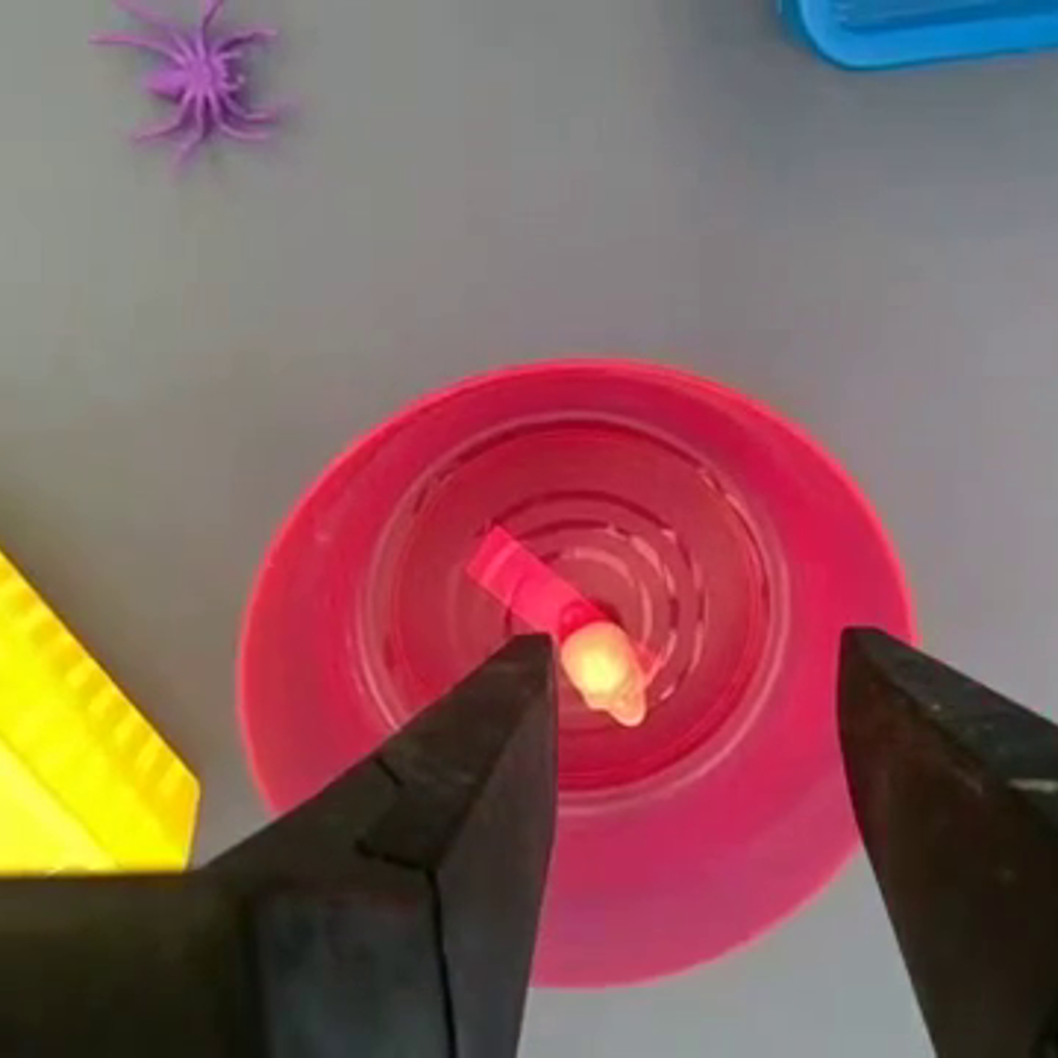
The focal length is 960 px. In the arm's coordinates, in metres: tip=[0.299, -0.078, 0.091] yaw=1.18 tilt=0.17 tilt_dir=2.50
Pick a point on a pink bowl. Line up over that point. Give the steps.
Pink bowl: pixel (653, 483)
Spot straight below the gripper: (632, 527)
Gap right in the image: about 0.005 m
Gap up in the image: about 0.010 m
Image right, in the arm's axes = (cos(yaw), sin(yaw)) = (cos(1.18), sin(1.18)) = (0.381, 0.925)
Image up, in the arm's axes = (-sin(yaw), cos(yaw)) = (-0.925, 0.381)
Move = gap right * image right + gap up * image up = 0.005 * (0.381, 0.925) + 0.010 * (-0.925, 0.381) = (-0.007, 0.008) m
Target = tip + move = (0.299, -0.078) + (-0.007, 0.008) = (0.292, -0.070) m
Length of the move = sqrt((-0.007)^2 + 0.008^2) = 0.011 m
Already lined up (within 0.02 m)? 0.011 < 0.02, so yes
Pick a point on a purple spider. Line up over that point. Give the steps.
Purple spider: pixel (198, 77)
Spot straight below the gripper: (632, 527)
Gap right in the image: about -0.082 m
Gap up in the image: about 0.086 m
Image right, in the arm's axes = (cos(yaw), sin(yaw)) = (cos(1.18), sin(1.18)) = (0.381, 0.925)
Image up, in the arm's axes = (-sin(yaw), cos(yaw)) = (-0.925, 0.381)
Move = gap right * image right + gap up * image up = -0.082 * (0.381, 0.925) + 0.086 * (-0.925, 0.381) = (-0.111, -0.043) m
Target = tip + move = (0.299, -0.078) + (-0.111, -0.043) = (0.188, -0.121) m
Length of the move = sqrt((-0.111)^2 + (-0.043)^2) = 0.119 m
Already lined up (within 0.02 m)? 0.119 >= 0.02, so no
